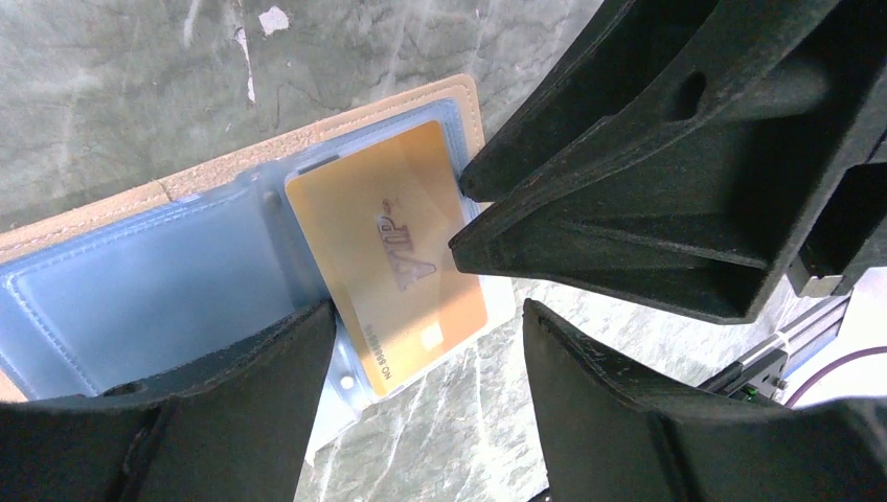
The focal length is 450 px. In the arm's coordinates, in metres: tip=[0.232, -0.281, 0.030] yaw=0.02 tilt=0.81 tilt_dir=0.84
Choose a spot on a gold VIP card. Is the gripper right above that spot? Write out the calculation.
Gold VIP card: pixel (377, 208)
Where the gripper would land: (406, 295)
Gap right in the image ≈ -0.010 m
Gap up in the image ≈ 0.032 m
Image right, in the arm's axes = (cos(yaw), sin(yaw)) = (cos(0.02), sin(0.02)) = (1.000, 0.020)
Image up, in the arm's axes = (-sin(yaw), cos(yaw)) = (-0.020, 1.000)
Move = gap right * image right + gap up * image up = -0.010 * (1.000, 0.020) + 0.032 * (-0.020, 1.000) = (-0.011, 0.032) m
Goal = tip + move = (0.232, -0.281) + (-0.011, 0.032) = (0.221, -0.249) m
Distance to move = sqrt((-0.011)^2 + 0.032^2) = 0.034 m
Lined up (within 0.02 m)? 0.034 >= 0.02, so no
